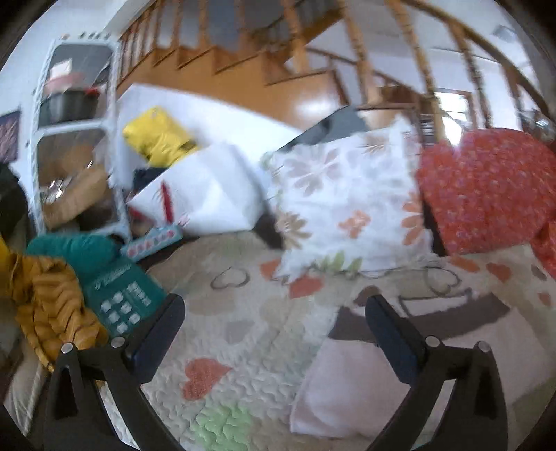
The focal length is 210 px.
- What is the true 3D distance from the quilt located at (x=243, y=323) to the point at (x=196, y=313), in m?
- 0.117 m
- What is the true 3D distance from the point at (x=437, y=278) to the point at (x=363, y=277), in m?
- 0.194 m
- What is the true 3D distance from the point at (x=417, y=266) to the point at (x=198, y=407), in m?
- 0.554 m
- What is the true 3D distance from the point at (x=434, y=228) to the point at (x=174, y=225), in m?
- 0.807 m
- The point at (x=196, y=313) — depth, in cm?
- 43.4 cm
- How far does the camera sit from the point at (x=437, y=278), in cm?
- 39.7 cm
